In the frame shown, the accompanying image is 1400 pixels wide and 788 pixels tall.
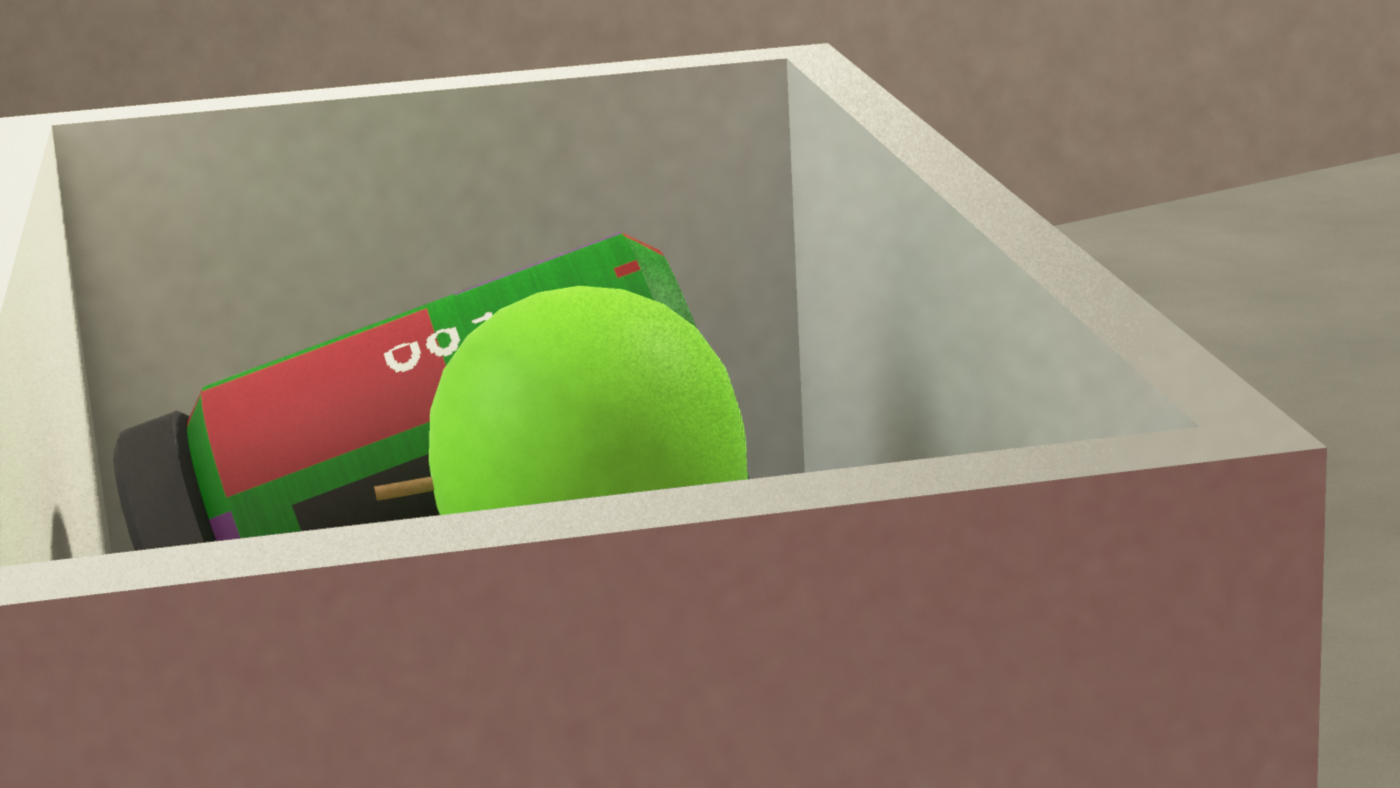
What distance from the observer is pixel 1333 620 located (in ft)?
1.891

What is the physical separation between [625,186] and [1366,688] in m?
0.209

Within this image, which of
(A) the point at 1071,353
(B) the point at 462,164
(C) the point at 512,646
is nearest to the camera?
(C) the point at 512,646

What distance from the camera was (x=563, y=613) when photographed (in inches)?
13.13

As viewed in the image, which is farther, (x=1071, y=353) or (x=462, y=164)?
(x=462, y=164)

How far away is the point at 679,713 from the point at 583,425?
3.47 inches

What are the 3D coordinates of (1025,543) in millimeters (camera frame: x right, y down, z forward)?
(44, 20, 342)

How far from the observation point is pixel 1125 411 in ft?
1.273

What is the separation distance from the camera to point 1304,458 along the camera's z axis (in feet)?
1.135

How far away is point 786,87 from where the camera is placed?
614 millimetres

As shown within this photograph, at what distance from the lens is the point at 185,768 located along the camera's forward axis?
33.1cm

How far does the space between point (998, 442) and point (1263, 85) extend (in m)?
3.341

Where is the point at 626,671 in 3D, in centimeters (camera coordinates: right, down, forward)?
(-1.0, 3.7, 33.8)

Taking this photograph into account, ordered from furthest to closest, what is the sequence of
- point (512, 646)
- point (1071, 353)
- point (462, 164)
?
point (462, 164) → point (1071, 353) → point (512, 646)

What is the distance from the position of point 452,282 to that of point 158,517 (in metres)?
0.152

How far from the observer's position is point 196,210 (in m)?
0.597

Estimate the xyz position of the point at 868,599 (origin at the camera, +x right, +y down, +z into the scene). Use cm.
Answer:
(2.3, 2.8, 34.1)

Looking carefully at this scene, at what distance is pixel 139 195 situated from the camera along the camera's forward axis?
0.594 meters

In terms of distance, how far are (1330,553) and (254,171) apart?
273mm

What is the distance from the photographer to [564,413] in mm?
419

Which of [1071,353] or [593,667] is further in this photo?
[1071,353]

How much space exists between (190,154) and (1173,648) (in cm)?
31.7
